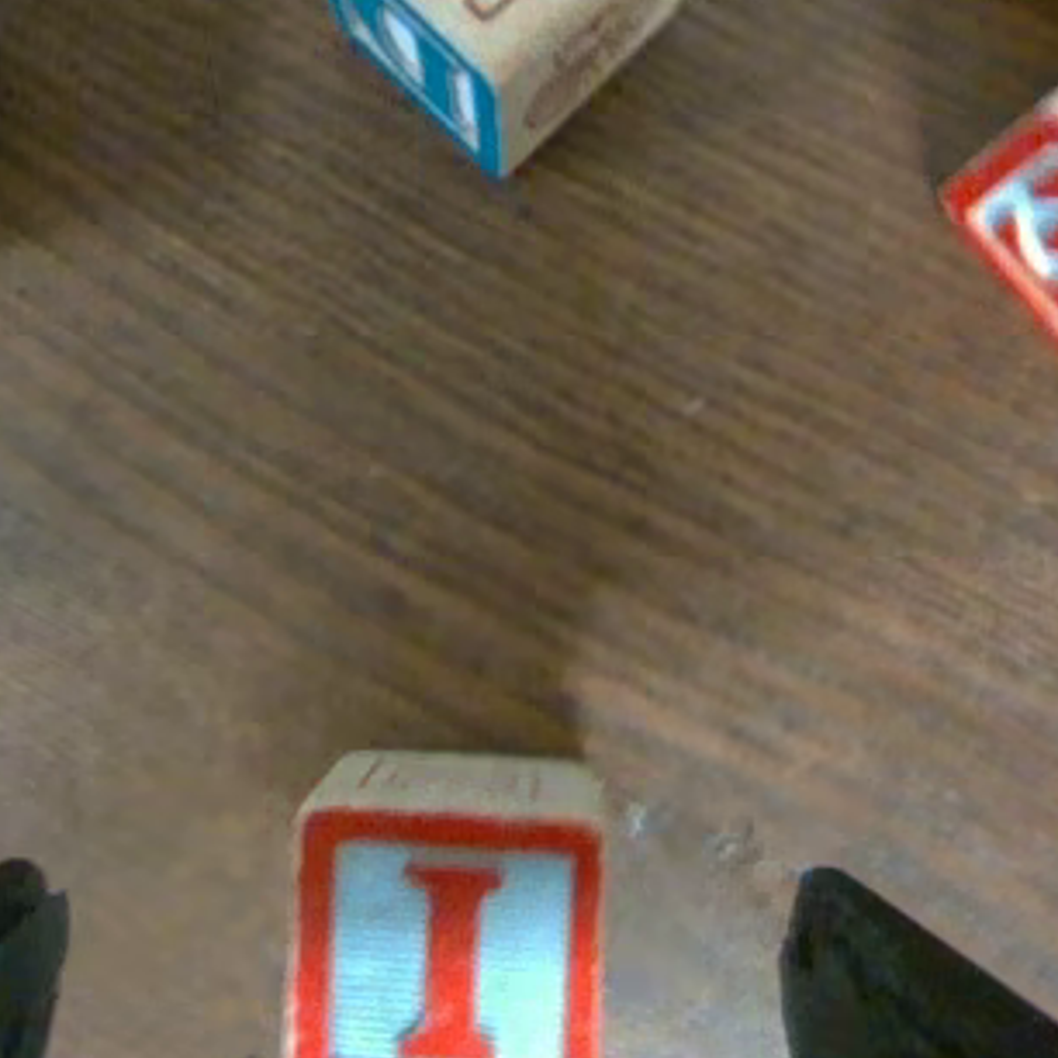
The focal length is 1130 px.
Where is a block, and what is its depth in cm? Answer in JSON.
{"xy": [444, 969], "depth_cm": 10.7}
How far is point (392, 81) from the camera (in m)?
0.144
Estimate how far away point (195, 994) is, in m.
0.141
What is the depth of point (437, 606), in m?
0.141
